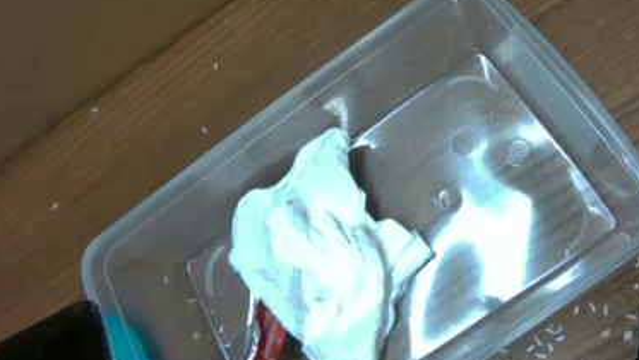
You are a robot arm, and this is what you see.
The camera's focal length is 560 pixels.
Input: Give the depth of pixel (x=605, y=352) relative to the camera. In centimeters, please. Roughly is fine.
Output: 34 cm.
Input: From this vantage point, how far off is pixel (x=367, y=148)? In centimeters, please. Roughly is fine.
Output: 43 cm.
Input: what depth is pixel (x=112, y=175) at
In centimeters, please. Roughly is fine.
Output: 52 cm.
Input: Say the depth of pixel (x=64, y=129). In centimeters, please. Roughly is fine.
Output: 55 cm.
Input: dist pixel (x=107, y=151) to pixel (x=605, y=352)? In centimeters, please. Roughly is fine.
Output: 43 cm.
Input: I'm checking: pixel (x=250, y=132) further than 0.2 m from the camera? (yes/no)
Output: Yes.
